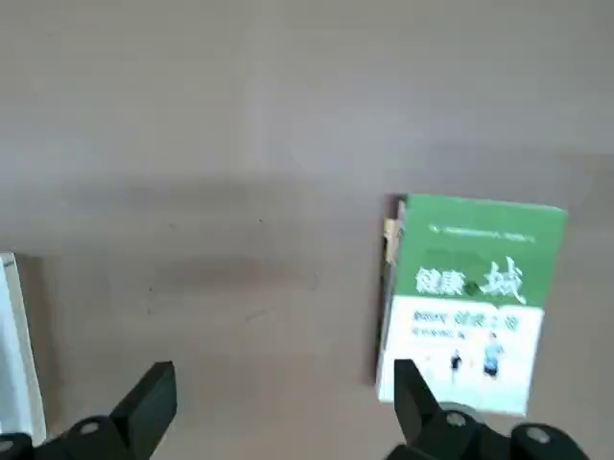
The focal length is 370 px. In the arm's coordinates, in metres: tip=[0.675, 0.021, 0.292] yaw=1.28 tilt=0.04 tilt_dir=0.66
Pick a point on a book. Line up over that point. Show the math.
Book: pixel (470, 280)
Spot straight below the gripper: (294, 245)
Gap right in the picture ≈ 0.192 m
Gap up in the picture ≈ -0.033 m
Picture right, in the arm's axes = (cos(yaw), sin(yaw)) = (cos(1.28), sin(1.28)) = (0.287, 0.958)
Picture up, in the arm's axes = (-sin(yaw), cos(yaw)) = (-0.958, 0.287)
Move = gap right × picture right + gap up × picture up = 0.192 × (0.287, 0.958) + (-0.033) × (-0.958, 0.287) = (0.087, 0.174) m
New position = tip + move = (0.675, 0.021) + (0.087, 0.174) = (0.762, 0.195) m
Distance to move = √(0.087² + 0.174²) = 0.195 m
Lined up already (within 0.02 m)? 0.195 ≥ 0.02, so no
